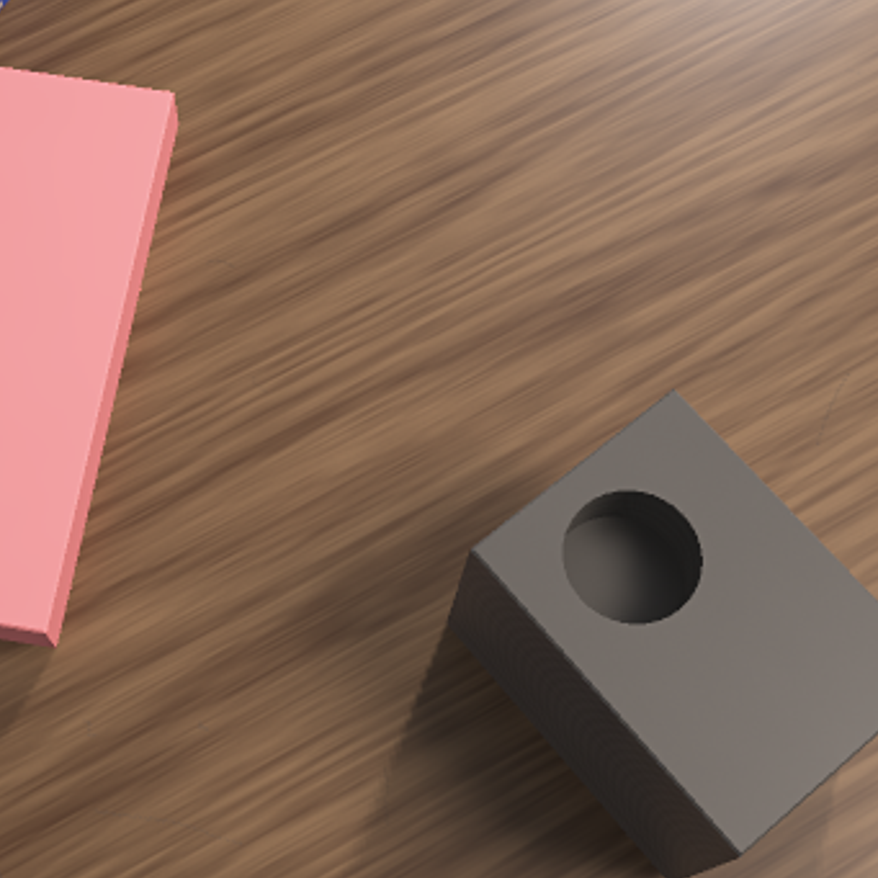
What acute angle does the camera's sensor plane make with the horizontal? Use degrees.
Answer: 22 degrees.
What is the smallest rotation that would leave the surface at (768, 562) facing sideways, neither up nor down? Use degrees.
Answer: 90 degrees.
